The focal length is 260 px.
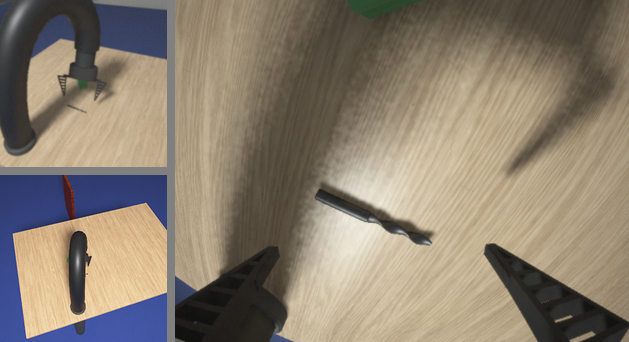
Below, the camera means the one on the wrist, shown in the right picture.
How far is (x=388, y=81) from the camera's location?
11.9 centimetres

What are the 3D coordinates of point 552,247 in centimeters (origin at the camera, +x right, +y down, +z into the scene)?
(10.9, 5.4, 15.9)

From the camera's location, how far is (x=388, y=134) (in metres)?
0.13

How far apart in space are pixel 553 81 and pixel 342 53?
0.11 m

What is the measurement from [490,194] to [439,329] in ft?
0.52

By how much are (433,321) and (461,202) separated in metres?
0.13

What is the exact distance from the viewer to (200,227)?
0.598 ft

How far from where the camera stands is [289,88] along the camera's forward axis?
0.404 feet

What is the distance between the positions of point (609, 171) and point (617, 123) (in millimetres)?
31

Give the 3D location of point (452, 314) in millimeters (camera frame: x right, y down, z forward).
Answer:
(46, 126, 202)

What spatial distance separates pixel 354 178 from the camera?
14.5 centimetres

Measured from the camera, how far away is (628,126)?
0.376ft

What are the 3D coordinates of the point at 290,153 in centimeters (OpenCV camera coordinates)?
(-6.5, -1.0, 14.1)

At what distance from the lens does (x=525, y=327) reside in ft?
0.69

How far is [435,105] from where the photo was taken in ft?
0.40

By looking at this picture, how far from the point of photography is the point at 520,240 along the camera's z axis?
0.16m

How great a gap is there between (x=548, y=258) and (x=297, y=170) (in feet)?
0.61

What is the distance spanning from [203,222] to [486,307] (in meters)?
0.26
